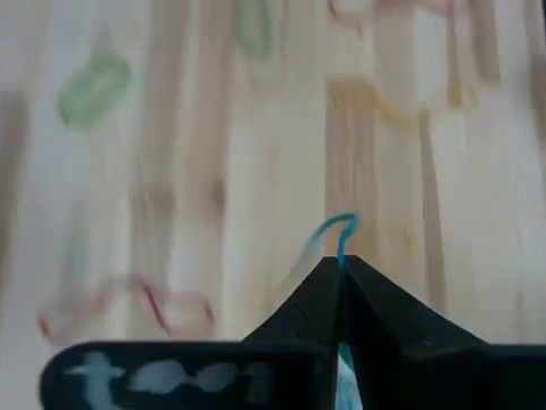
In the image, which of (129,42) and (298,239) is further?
(129,42)

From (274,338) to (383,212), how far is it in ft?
0.926

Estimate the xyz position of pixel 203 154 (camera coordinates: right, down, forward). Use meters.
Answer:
(-0.061, -0.045, 0.337)

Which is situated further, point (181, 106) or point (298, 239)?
point (181, 106)

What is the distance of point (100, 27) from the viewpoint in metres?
0.362

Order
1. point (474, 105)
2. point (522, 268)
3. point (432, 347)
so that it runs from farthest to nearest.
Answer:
1. point (474, 105)
2. point (522, 268)
3. point (432, 347)

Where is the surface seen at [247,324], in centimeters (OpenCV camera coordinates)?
(-2.1, 9.9, 30.9)

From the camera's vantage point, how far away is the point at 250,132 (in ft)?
1.117

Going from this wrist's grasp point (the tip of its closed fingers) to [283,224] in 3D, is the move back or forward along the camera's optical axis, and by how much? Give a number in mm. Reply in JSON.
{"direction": "forward", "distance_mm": 216}

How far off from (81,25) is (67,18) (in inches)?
0.57

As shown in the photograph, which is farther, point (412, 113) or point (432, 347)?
point (412, 113)

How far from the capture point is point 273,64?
353 millimetres

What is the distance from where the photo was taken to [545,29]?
358mm

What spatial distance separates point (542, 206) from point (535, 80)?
0.131 metres

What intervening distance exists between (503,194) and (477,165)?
3.6cm

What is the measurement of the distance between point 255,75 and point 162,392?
344 millimetres

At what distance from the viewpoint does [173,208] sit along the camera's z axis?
1.077 feet

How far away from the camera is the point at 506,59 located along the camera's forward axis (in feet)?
1.154

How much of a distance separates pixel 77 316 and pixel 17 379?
6.2cm

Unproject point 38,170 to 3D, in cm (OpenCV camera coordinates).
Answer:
(-20.0, -3.0, 33.6)

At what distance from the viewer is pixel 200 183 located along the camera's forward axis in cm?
33.2

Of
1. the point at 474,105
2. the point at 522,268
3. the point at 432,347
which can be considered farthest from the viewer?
the point at 474,105

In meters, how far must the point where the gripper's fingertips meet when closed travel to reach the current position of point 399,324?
0.043

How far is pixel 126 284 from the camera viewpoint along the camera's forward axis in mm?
317

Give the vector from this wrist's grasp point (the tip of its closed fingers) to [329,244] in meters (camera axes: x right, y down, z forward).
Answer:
(0.028, 0.014, 0.213)

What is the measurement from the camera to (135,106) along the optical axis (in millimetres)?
346

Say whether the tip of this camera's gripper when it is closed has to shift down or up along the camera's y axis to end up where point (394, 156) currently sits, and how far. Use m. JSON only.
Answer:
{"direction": "up", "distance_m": 0.065}
